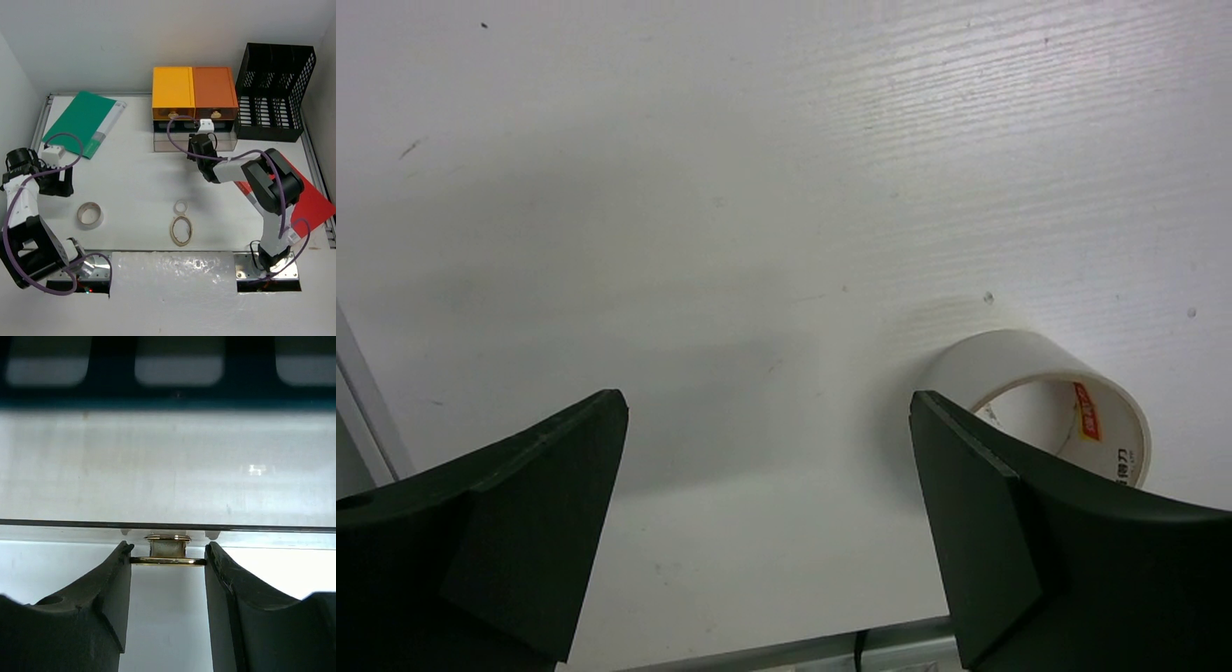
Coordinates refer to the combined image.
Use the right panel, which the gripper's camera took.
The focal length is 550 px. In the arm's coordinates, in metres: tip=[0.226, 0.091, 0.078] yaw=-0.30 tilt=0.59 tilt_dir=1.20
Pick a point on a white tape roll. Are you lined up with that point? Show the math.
White tape roll: pixel (1045, 401)
Spot straight below the gripper: (765, 325)
Error right in the image: about 0.125 m
Error up in the image: about -0.038 m
Image right, in the arm's axes = (cos(yaw), sin(yaw)) = (cos(-0.30), sin(-0.30)) = (0.955, -0.296)
Image up, in the arm's axes = (-sin(yaw), cos(yaw)) = (0.296, 0.955)
Move = error right * image right + error up * image up = 0.125 * (0.955, -0.296) + (-0.038) * (0.296, 0.955) = (0.108, -0.073) m
Goal = tip + move = (0.226, 0.091) + (0.108, -0.073) = (0.334, 0.018) m
Length of the move = sqrt(0.108^2 + (-0.073)^2) = 0.130 m
Lined up (within 0.02 m)? 0.130 >= 0.02, so no
